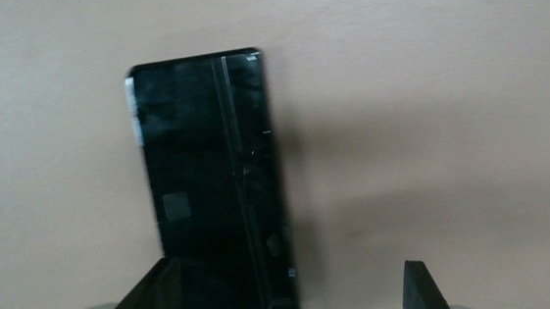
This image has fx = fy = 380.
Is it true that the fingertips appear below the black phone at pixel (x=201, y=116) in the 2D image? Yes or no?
Yes.
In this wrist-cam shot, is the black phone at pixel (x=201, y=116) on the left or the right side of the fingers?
Looks like left.
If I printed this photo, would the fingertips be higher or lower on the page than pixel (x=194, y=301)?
In the photo, the fingertips appear higher than pixel (x=194, y=301).
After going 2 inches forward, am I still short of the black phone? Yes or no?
No.
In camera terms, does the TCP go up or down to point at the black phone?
Head up to aim at the black phone.
